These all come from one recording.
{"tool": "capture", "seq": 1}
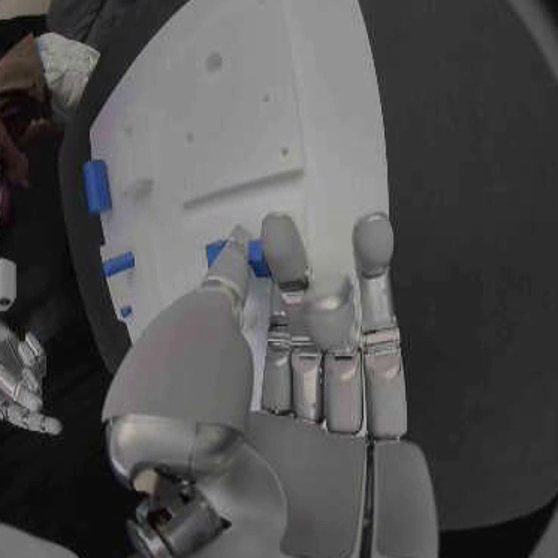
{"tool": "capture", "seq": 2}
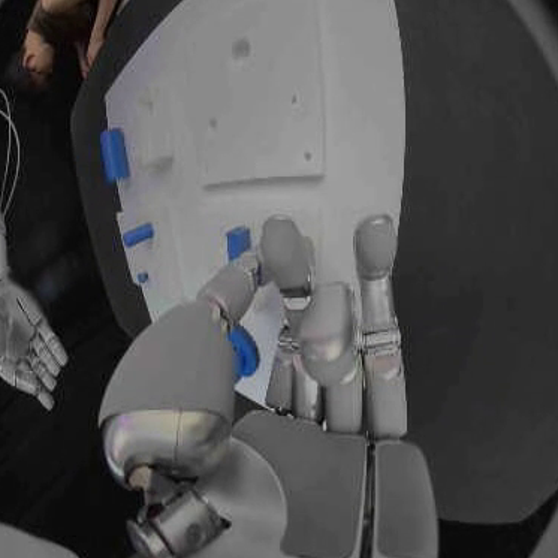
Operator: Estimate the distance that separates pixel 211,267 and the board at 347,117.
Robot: 16.4 centimetres
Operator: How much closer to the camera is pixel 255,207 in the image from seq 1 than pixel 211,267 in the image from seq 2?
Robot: 6.3 centimetres
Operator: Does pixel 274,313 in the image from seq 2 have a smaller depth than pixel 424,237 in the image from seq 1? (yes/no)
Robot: no
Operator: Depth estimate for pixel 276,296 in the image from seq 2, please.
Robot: 17.7 centimetres
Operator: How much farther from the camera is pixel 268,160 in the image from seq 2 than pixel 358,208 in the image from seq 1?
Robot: 2.2 centimetres
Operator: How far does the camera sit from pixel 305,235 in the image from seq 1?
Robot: 13.3 centimetres
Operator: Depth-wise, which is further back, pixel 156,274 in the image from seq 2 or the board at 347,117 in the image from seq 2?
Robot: pixel 156,274 in the image from seq 2
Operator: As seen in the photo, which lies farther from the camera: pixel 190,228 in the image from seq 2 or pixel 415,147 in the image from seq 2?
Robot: pixel 190,228 in the image from seq 2
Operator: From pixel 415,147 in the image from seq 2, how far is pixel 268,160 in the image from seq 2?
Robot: 9.9 centimetres
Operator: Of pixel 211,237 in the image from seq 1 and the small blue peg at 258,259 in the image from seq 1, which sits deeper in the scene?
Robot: pixel 211,237 in the image from seq 1
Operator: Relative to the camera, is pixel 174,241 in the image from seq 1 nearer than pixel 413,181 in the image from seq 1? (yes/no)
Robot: no
